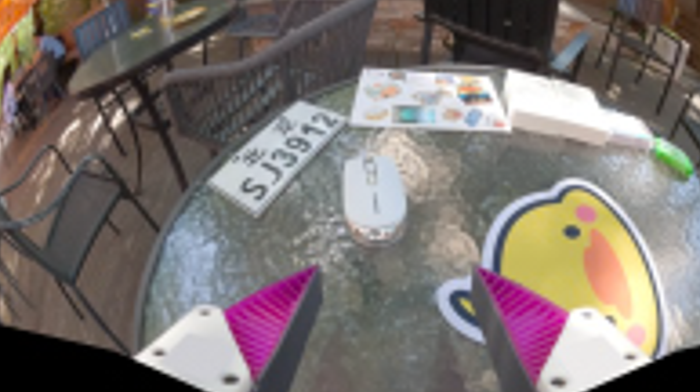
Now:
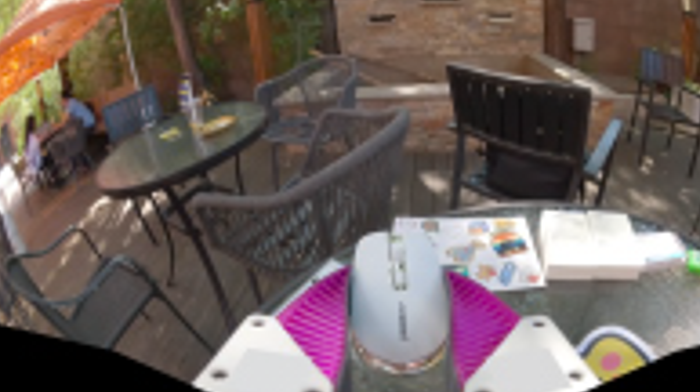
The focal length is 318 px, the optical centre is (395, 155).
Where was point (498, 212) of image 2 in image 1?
[464, 71]
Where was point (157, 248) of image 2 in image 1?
[125, 158]
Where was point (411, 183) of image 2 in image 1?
hidden
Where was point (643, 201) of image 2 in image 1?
hidden
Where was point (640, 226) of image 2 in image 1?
[605, 105]
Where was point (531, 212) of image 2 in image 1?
[496, 74]
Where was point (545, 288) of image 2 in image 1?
[511, 135]
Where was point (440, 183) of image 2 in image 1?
hidden
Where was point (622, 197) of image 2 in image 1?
hidden
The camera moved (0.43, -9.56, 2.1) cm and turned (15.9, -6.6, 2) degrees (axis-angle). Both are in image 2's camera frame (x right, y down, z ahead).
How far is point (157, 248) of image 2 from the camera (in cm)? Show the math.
Same point in image 1: (125, 158)
Lens distortion: too large to triangulate
Depth by eye ≈ 145.7 cm
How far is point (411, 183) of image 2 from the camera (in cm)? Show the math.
Same point in image 1: hidden, so can't triangulate
Depth by eye ≈ 200.8 cm
